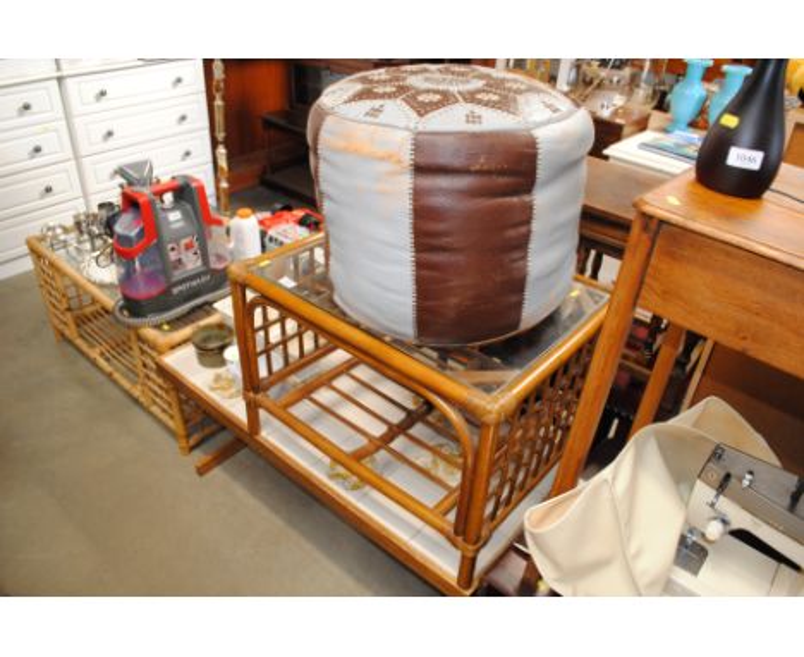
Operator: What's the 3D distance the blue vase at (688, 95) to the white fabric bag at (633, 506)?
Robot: Straight line: 5 ft.
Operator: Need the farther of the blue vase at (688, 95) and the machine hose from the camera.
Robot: The blue vase sits farther back.
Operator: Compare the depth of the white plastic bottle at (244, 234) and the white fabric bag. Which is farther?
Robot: It's the white plastic bottle.
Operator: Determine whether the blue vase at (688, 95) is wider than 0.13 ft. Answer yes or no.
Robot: yes
